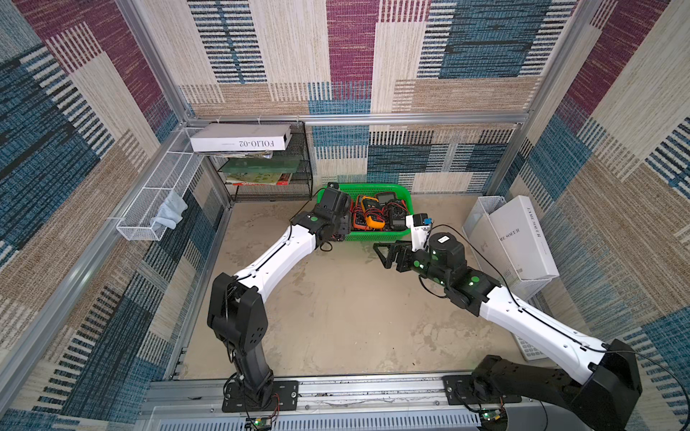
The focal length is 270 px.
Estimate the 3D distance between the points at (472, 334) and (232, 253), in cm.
89.0
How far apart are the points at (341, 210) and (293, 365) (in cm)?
48.7
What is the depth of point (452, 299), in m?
0.57
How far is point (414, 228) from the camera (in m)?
0.67
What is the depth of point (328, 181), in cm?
120.7
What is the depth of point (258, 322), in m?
0.48
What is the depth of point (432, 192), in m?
1.27
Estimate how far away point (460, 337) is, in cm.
85.1
